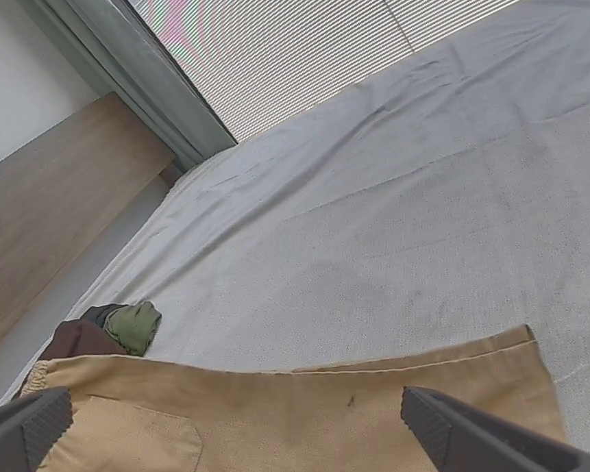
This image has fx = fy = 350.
The real-world distance between the spot at pixel (525, 388) and the spot at pixel (514, 381) is approximately 8 mm.
Taking the spot at pixel (448, 156) as the reference, the spot at pixel (311, 110) is farther away by 609 mm.
Relative to the camera, the spot at pixel (8, 12) sits at a depth of 985 mm.
The camera sees the spot at pixel (525, 388) at a depth of 195 mm.
Of the spot at pixel (81, 257) and the spot at pixel (514, 381), the one sitting further away is the spot at pixel (81, 257).
The camera sees the spot at pixel (528, 356) at a depth of 205 mm.
